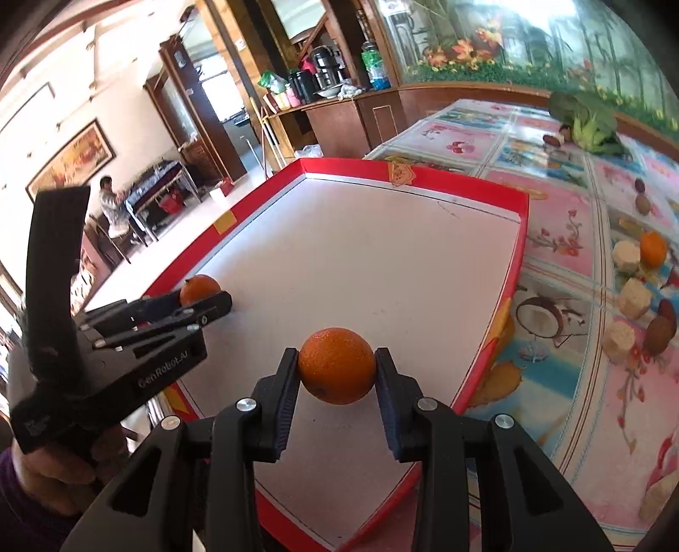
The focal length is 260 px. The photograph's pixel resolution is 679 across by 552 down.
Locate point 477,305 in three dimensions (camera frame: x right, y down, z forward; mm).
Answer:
(79, 10, 132)

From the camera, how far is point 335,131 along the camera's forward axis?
4.431 feet

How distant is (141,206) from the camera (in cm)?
247.8

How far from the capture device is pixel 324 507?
0.280 feet

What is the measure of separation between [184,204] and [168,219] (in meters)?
0.337

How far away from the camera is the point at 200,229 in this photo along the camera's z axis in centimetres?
239.1

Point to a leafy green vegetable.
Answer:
(588, 123)

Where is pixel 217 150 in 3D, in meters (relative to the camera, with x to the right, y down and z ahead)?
(-1.550, -1.785, 2.831)

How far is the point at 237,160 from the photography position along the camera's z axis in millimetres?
3073

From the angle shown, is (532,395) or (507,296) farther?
(507,296)

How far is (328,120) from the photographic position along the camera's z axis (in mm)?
1302

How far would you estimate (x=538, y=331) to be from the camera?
111 millimetres

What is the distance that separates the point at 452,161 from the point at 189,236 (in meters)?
2.716

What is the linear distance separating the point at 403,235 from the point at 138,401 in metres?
0.190

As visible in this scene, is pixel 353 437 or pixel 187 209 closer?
pixel 353 437

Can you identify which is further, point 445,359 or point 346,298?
point 346,298

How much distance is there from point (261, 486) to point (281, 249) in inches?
6.81

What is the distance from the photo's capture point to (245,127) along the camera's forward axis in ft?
11.799
